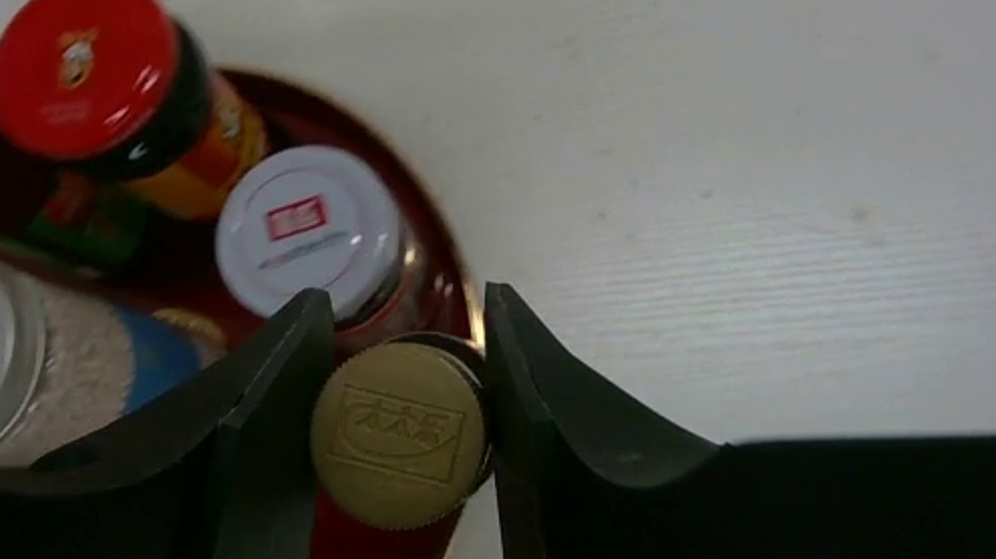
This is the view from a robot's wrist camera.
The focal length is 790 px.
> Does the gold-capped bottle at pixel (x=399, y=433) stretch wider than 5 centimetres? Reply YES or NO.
NO
